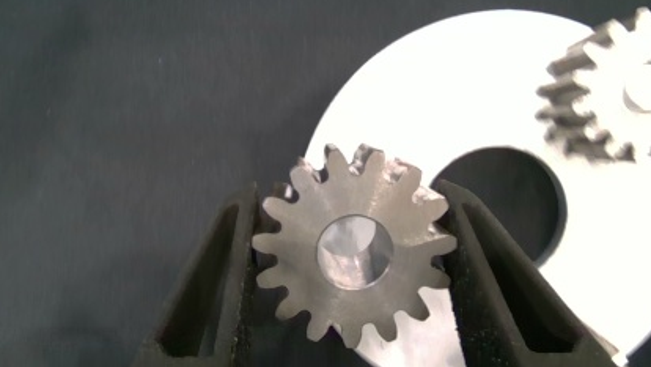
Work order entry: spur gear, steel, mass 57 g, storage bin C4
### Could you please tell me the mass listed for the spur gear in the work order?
57 g

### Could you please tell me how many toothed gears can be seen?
Two gears can be seen.

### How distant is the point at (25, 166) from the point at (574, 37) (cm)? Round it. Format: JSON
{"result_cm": 20}

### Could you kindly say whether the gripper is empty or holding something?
The gripper is holding something between its fingers.

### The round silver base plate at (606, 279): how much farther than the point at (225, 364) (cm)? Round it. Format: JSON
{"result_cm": 11}

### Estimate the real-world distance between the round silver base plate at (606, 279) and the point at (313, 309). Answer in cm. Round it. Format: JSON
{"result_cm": 12}

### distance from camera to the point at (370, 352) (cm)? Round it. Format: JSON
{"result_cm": 18}

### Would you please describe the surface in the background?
It is a plain, dark surface.

